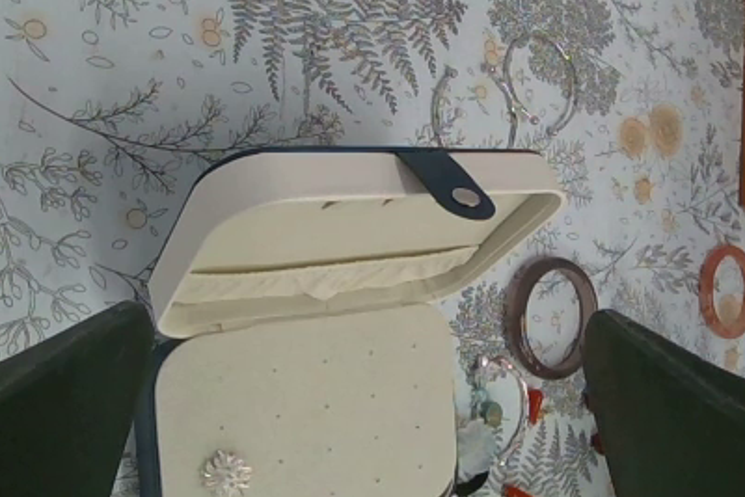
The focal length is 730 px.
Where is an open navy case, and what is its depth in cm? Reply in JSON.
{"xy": [317, 425], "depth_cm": 33.1}
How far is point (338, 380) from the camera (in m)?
0.338
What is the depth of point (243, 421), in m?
0.311
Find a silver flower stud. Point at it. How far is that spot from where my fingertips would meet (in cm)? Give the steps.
Where the fingertips would meet: pixel (356, 320), depth: about 14.9 cm
Silver flower stud: pixel (224, 473), depth: about 30.3 cm
Forward = object depth - fingertip depth = 30.3 - 14.9 = 15.4 cm
Right of the fingertips: about -5.9 cm
Down from the fingertips: about 8.4 cm
Distance = sqrt(forward^2 + right^2 + down^2) = sqrt(15.4^2 + (-5.9)^2 + 8.4^2) = 18.5 cm
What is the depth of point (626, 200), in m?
0.516
